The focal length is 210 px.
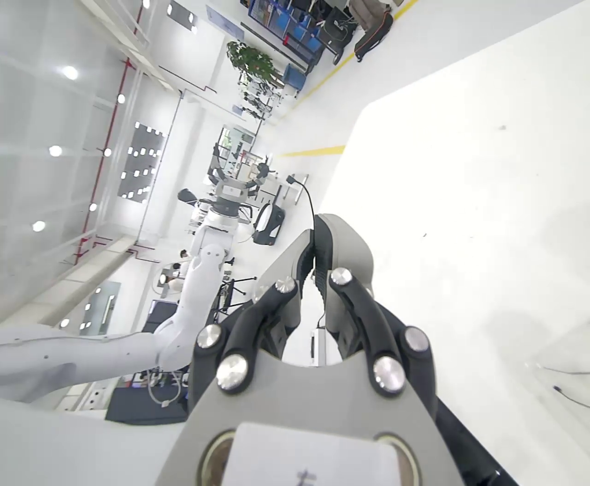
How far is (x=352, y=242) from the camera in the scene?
106 mm

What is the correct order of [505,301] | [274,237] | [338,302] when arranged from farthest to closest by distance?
[274,237] → [505,301] → [338,302]

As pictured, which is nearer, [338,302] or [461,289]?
[338,302]

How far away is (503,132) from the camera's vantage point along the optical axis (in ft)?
1.063

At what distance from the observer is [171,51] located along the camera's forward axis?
229.96 inches

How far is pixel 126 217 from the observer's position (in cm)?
668.3

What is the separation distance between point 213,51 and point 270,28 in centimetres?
312.2

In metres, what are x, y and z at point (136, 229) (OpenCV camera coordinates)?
(-5.847, 0.090, 6.819)

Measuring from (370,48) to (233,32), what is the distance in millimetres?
3705

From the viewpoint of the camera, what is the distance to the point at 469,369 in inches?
10.60

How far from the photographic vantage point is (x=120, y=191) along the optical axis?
6555mm

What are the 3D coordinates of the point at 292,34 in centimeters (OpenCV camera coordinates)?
(-39.5, -374.5, 399.6)

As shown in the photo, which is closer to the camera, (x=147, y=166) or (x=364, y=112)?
(x=364, y=112)

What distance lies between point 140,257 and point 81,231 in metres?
1.583

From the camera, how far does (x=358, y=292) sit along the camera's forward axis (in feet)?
0.271

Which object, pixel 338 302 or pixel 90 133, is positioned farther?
pixel 90 133

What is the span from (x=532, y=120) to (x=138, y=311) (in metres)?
9.055

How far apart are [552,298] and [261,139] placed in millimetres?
7740

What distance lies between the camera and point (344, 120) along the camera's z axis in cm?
249.4

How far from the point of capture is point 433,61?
149.0cm

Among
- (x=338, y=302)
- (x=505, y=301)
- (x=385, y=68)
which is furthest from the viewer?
(x=385, y=68)

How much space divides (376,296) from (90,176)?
27.837 ft

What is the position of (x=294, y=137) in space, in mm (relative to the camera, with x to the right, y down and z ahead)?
(-377, -1871, 4286)
